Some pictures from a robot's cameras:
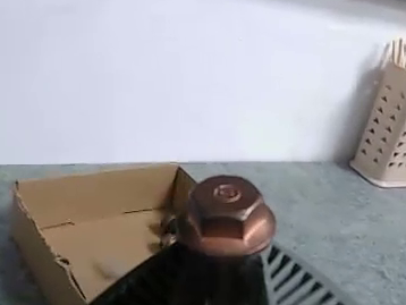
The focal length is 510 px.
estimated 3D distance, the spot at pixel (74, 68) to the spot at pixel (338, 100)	34.8 centimetres
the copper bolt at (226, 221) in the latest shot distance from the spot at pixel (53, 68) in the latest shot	41.9 centimetres
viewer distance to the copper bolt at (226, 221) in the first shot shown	11.4 centimetres
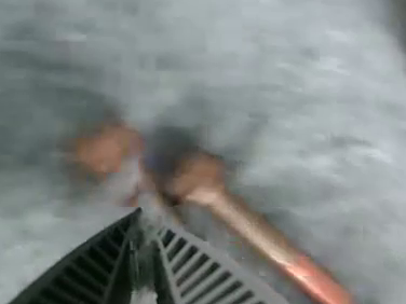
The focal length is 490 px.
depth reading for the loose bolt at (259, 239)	14.8 centimetres
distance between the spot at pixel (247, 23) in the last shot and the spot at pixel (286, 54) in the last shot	1.6 centimetres
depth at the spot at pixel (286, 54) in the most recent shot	15.8 centimetres
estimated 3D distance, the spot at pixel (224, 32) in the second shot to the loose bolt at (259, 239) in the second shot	6.5 centimetres
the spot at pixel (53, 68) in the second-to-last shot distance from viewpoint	49.6 centimetres
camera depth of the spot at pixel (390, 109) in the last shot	16.7 centimetres
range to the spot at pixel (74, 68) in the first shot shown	50.4 centimetres
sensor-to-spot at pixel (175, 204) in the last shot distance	14.6 centimetres
